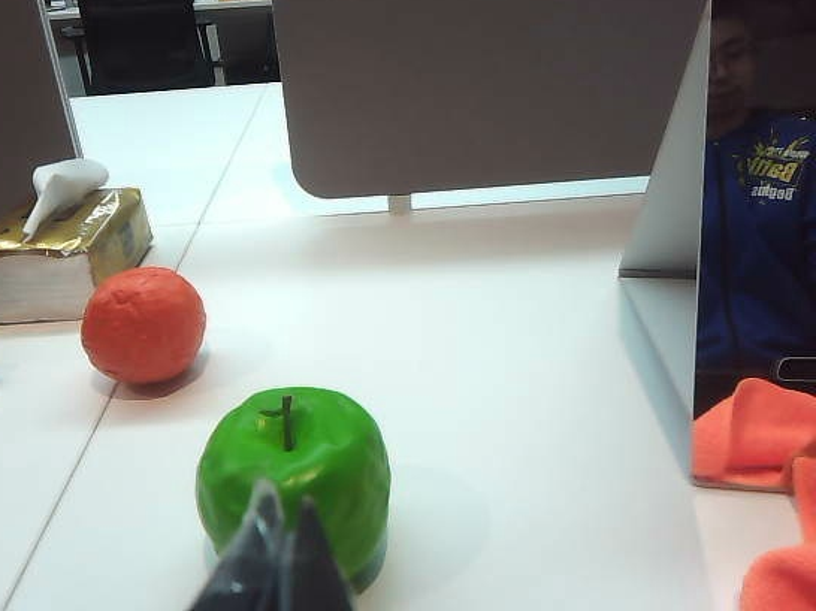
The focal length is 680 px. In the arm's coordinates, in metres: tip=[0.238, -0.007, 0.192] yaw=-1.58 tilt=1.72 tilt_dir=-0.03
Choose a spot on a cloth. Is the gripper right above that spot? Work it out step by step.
Cloth: at (786, 580)
Where the gripper would land: below the image
Error right in the image ≈ 0.153 m
Error up in the image ≈ 0.115 m
Image right, in the arm's axes = (cos(yaw), sin(yaw)) = (cos(-1.58), sin(-1.58)) = (-0.009, -1.000)
Image up, in the arm's axes = (-sin(yaw), cos(yaw)) = (1.000, -0.009)
Move = error right * image right + error up * image up = 0.153 * (-0.009, -1.000) + 0.115 * (1.000, -0.009) = (0.114, -0.154) m
Goal = tip + move = (0.238, -0.007) + (0.114, -0.154) = (0.352, -0.161) m
Distance to move = sqrt(0.114^2 + (-0.154)^2) = 0.192 m
Lined up (within 0.02 m)? 0.192 >= 0.02, so no
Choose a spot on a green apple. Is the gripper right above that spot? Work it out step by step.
Green apple: at (296, 475)
Where the gripper would land: below the image
Error right in the image ≈ -0.020 m
Error up in the image ≈ 0.129 m
Image right, in the arm's axes = (cos(yaw), sin(yaw)) = (cos(-1.58), sin(-1.58)) = (-0.009, -1.000)
Image up, in the arm's axes = (-sin(yaw), cos(yaw)) = (1.000, -0.009)
Move = error right * image right + error up * image up = -0.020 * (-0.009, -1.000) + 0.129 * (1.000, -0.009) = (0.129, 0.019) m
Goal = tip + move = (0.238, -0.007) + (0.129, 0.019) = (0.367, 0.012) m
Distance to move = sqrt(0.129^2 + 0.019^2) = 0.130 m
Lined up (within 0.02 m)? 0.130 >= 0.02, so no
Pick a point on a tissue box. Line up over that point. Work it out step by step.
Tissue box: at (54, 253)
Where the gripper would land: below the image
Error right in the image ≈ -0.214 m
Error up in the image ≈ 0.379 m
Image right, in the arm's axes = (cos(yaw), sin(yaw)) = (cos(-1.58), sin(-1.58)) = (-0.009, -1.000)
Image up, in the arm's axes = (-sin(yaw), cos(yaw)) = (1.000, -0.009)
Move = error right * image right + error up * image up = -0.214 * (-0.009, -1.000) + 0.379 * (1.000, -0.009) = (0.381, 0.211) m
Goal = tip + move = (0.238, -0.007) + (0.381, 0.211) = (0.619, 0.204) m
Distance to move = sqrt(0.381^2 + 0.211^2) = 0.436 m
Already lined up (within 0.02 m)? 0.436 >= 0.02, so no
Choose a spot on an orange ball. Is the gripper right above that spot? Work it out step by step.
Orange ball: at (145, 324)
Where the gripper would land: below the image
Error right in the image ≈ -0.120 m
Error up in the image ≈ 0.274 m
Image right, in the arm's axes = (cos(yaw), sin(yaw)) = (cos(-1.58), sin(-1.58)) = (-0.009, -1.000)
Image up, in the arm's axes = (-sin(yaw), cos(yaw)) = (1.000, -0.009)
Move = error right * image right + error up * image up = -0.120 * (-0.009, -1.000) + 0.274 * (1.000, -0.009) = (0.275, 0.118) m
Goal = tip + move = (0.238, -0.007) + (0.275, 0.118) = (0.513, 0.111) m
Distance to move = sqrt(0.275^2 + 0.118^2) = 0.299 m
Lined up (within 0.02 m)? 0.299 >= 0.02, so no
